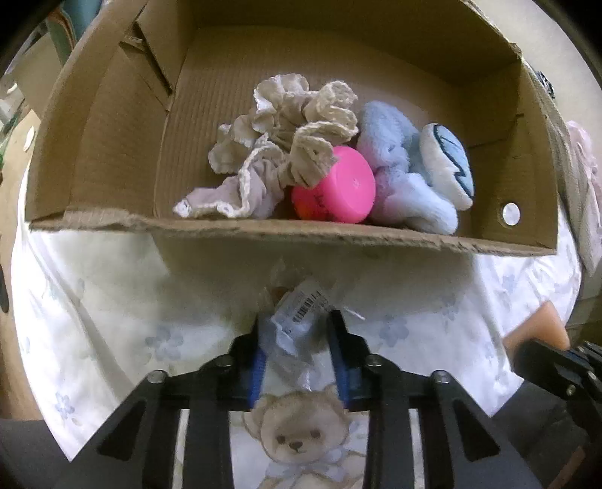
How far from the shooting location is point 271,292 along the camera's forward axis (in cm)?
12.6

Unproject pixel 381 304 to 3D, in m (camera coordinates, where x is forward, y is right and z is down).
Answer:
(0.141, 0.054, 0.031)

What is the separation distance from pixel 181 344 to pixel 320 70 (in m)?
0.209

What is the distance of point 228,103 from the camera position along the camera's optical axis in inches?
5.00

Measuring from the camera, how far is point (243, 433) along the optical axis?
0.103 metres

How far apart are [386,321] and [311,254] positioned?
0.217 ft

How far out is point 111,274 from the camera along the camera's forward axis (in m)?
0.105

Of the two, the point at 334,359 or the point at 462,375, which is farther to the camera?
the point at 462,375

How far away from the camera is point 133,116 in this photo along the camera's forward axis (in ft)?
0.259

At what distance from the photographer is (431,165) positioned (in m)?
0.112

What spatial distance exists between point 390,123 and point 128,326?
0.200m

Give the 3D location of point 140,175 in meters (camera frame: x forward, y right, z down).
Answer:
(0.102, -0.088, -0.045)

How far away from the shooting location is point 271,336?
0.378ft

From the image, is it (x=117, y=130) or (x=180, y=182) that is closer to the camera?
(x=117, y=130)

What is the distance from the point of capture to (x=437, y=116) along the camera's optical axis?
16.1 cm

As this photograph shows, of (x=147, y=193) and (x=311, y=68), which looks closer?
(x=147, y=193)

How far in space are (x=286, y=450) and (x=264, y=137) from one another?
16.8 cm

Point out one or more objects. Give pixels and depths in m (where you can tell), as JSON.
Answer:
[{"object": "brown cardboard box", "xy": [94, 124]}, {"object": "crinkled clear plastic packet", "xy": [295, 324]}, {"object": "bright pink round plastic lid", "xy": [335, 188], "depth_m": 0.107}, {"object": "printed teddy bear", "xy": [297, 440], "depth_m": 0.106}, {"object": "fluffy pale blue plush", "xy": [395, 166], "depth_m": 0.123}, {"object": "beige frilled cloth", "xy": [286, 124], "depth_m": 0.086}]
